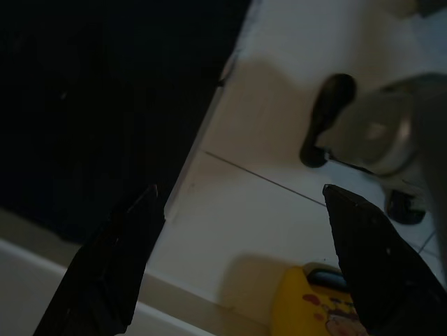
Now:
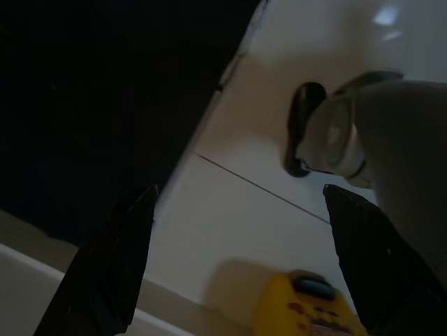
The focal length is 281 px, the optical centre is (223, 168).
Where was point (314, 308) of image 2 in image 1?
[330, 299]
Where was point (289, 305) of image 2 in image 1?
[304, 297]
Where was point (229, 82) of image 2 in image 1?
[230, 77]
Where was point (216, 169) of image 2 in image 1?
[222, 166]
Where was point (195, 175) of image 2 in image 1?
[202, 173]
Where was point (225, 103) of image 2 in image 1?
[227, 99]
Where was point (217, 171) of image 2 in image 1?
[224, 168]
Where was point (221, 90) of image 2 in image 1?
[222, 85]
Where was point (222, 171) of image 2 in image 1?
[229, 167]
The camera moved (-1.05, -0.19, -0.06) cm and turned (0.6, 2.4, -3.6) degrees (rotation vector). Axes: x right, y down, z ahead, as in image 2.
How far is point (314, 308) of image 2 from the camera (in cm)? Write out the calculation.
Same point in image 1: (330, 299)
Lens distortion: small
Without the rotation = (330, 299) rotated by (-0.6, -2.4, 3.6) degrees = (309, 307)
Shift in x = 309 - 314 = -5 px, too small to triangulate
Depth ≈ 59.2 cm
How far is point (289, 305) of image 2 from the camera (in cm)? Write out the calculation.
Same point in image 1: (304, 297)
Lens distortion: small
Without the rotation = (304, 297) rotated by (-0.6, -2.4, 3.6) degrees = (284, 304)
Shift in x = 284 - 289 = -5 px, too small to triangulate
Depth ≈ 58.2 cm
